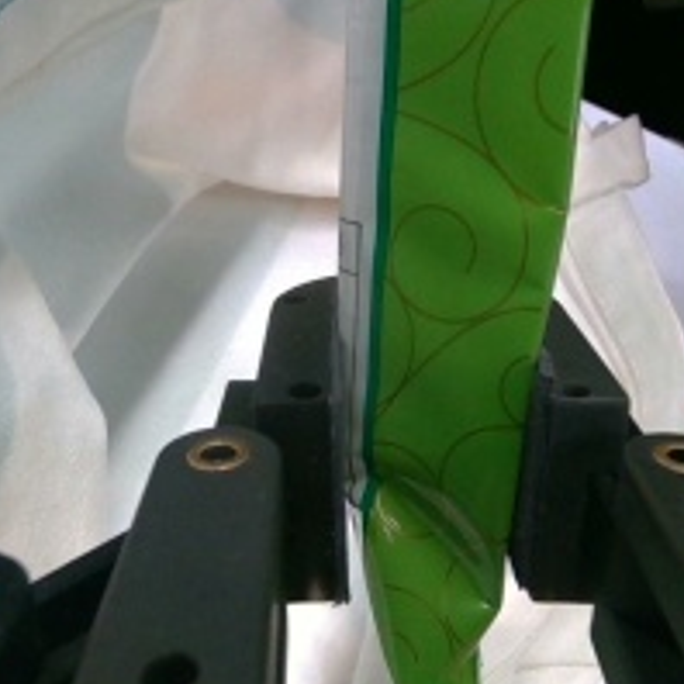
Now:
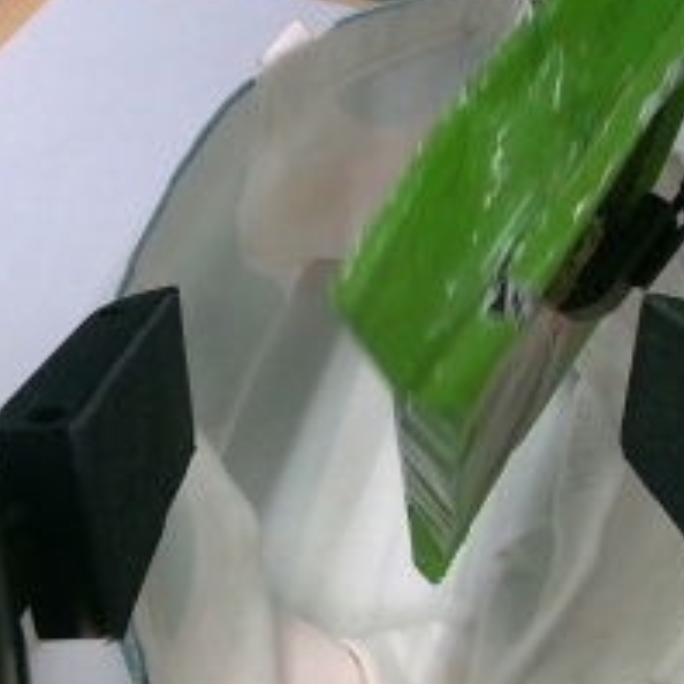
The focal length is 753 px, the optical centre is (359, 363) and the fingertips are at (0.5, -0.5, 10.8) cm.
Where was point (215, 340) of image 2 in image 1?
[76, 227]
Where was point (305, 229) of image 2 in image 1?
[210, 139]
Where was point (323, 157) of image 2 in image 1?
[247, 55]
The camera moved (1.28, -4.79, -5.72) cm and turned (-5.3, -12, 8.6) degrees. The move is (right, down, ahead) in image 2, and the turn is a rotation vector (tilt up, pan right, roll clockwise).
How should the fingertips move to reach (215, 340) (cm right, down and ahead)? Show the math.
Same point in image 1: (76, 227)
Lens distortion: small
Without the rotation = (76, 227) rotated by (5.3, 12, -8.6) degrees = (220, 195)
Shift in y = 195 − 340 = -145 px
Pixels from centre = 195 − 363 = -168 px
Depth = (focal length × move down − pixels from centre × move ahead) / shift = (753 × (-4.79) − (-168) × (-5.72)) / (-145) = (-3606.87 − 960.96) / (-145) = -4567.83 / (-145) = 31.5 cm
Right of the camera = (x − centre x) × depth / focal length = (215 − 359) × 31.5 / 753 = -6.0 cm
Down from the camera = (y − centre y) × depth / focal length = (340 − 363) × 31.5 / 753 = -1.0 cm
Offset = (right, down, depth) − fingertips = (-6.0, -1.0, 31.5) − (0.5, -0.5, 10.8) = (-6.5, -0.5, 20.7) cm
If I closed now, would that point be between the fingertips? no
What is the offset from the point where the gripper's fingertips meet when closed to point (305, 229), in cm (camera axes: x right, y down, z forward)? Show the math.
Same point in image 1: (210, 139)
Lens distortion: small
Without the rotation = (210, 139) rotated by (5.3, 12, -8.6) degrees = (330, 81)
Shift in y = 81 − 229 = -148 px
Pixels from centre = 81 − 363 = -282 px
Depth = (focal length × move down − pixels from centre × move ahead) / shift = (753 × (-4.79) − (-282) × (-5.72)) / (-148) = (-3606.87 − 1613.04) / (-148) = -5219.91 / (-148) = 35.3 cm
Right of the camera = (x − centre x) × depth / focal length = (305 − 359) × 35.3 / 753 = -2.5 cm
Down from the camera = (y − centre y) × depth / focal length = (229 − 363) × 35.3 / 753 = -6.3 cm
Offset = (right, down, depth) − fingertips = (-2.5, -6.3, 35.3) − (0.5, -0.5, 10.8) = (-3.0, -5.8, 24.5) cm
If I closed now, would that point be between the fingertips? no
